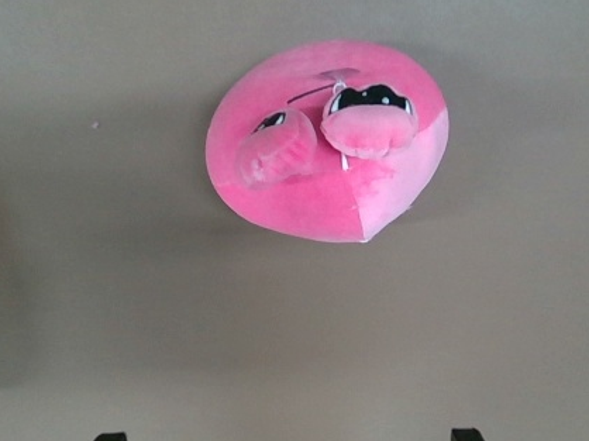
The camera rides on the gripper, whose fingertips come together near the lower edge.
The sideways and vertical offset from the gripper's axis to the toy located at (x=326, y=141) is 1.2cm right and 10.1cm up.
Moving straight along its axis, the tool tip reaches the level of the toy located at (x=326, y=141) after 18.8cm.
